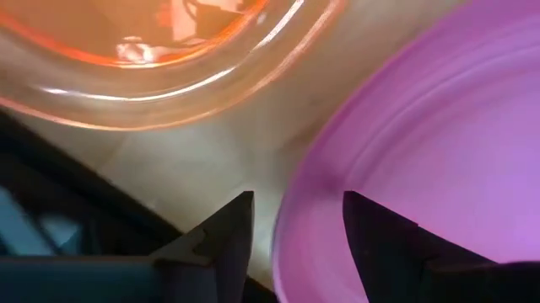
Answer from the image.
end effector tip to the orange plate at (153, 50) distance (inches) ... 3.0
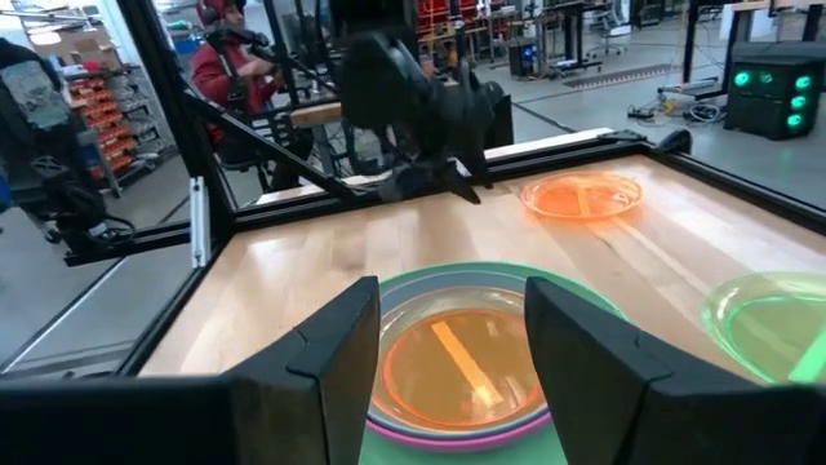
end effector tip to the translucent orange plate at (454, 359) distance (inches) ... 9.1
